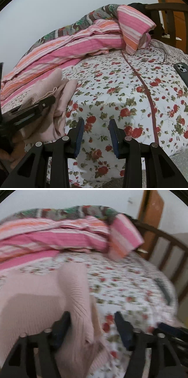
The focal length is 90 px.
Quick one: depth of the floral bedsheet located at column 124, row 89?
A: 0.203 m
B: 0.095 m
A

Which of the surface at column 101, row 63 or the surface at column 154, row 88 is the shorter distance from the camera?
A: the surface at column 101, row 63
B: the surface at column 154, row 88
B

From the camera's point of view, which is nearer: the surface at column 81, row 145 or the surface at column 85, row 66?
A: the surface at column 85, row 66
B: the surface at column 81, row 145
B

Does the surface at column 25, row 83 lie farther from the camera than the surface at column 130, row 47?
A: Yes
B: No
A

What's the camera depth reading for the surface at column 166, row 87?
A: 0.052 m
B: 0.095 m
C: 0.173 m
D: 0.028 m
C

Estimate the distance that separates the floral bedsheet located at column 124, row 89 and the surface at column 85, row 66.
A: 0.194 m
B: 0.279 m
B

